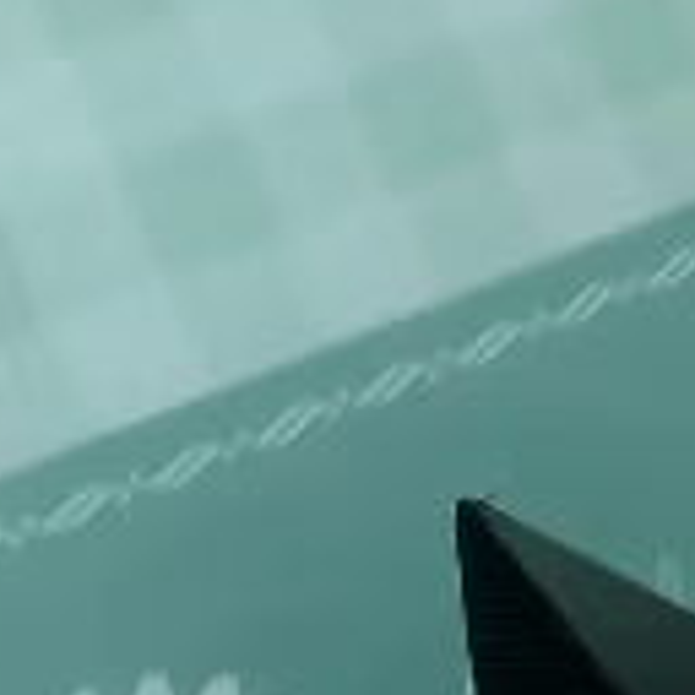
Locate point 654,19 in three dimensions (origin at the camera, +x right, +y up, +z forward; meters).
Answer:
(0.101, 0.109, 0.443)

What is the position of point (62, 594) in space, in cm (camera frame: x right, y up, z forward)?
(-8.3, -7.2, 37.5)

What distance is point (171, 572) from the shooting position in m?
0.384

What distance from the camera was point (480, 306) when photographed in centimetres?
41.6

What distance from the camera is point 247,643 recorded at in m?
0.389

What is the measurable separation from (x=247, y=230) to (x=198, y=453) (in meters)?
0.069

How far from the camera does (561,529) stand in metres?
0.417

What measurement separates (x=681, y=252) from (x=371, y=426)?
12.0 cm

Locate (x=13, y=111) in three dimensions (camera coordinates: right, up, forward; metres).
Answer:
(-0.099, 0.070, 0.379)

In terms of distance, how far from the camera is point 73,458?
37.8 cm

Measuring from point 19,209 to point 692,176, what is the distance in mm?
219

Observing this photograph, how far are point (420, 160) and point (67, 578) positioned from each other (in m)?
0.168

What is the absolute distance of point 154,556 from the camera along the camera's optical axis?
0.383 m

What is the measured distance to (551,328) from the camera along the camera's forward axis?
422 millimetres

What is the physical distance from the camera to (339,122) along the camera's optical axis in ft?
1.336

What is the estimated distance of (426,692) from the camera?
40.4cm

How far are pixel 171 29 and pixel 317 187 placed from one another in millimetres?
66

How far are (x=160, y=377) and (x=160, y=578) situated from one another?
0.060m
